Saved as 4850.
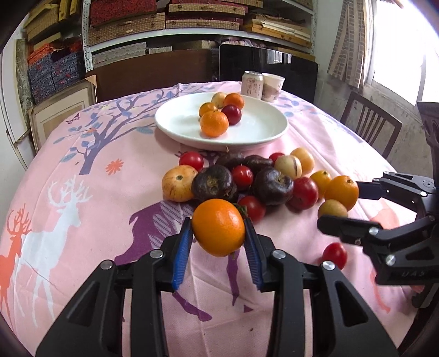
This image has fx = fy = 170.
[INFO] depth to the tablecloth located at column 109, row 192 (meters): 0.192
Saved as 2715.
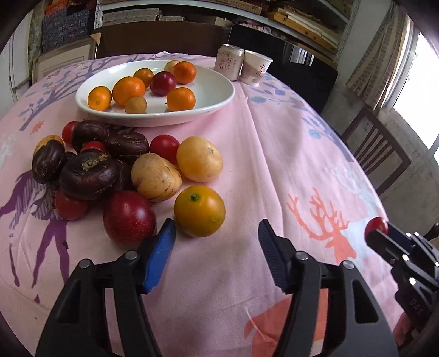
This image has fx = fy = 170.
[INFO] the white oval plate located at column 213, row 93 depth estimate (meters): 0.260
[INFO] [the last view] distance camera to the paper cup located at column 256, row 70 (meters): 0.335
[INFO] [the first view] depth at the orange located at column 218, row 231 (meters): 0.100
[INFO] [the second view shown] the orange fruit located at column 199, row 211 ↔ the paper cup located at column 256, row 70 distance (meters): 0.380
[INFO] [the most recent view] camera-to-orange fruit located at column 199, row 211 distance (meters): 0.107
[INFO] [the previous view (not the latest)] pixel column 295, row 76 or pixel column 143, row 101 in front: pixel column 143, row 101
